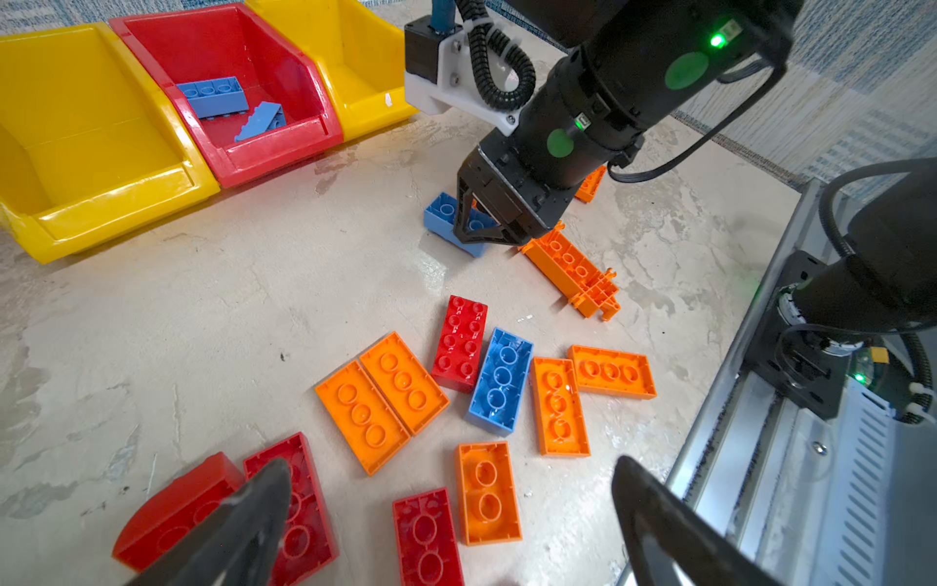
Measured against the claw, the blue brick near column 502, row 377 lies right.
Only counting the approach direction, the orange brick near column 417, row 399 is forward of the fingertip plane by 0.109 metres.
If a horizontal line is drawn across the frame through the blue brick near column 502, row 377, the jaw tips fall below it.
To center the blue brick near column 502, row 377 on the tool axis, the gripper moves 0.040 metres right and 0.077 metres down.
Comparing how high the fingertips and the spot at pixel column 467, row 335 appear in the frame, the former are lower.
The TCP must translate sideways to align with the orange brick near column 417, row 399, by 0.021 metres left.
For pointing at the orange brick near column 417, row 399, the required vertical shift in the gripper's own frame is down.
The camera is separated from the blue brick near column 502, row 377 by 0.239 metres.
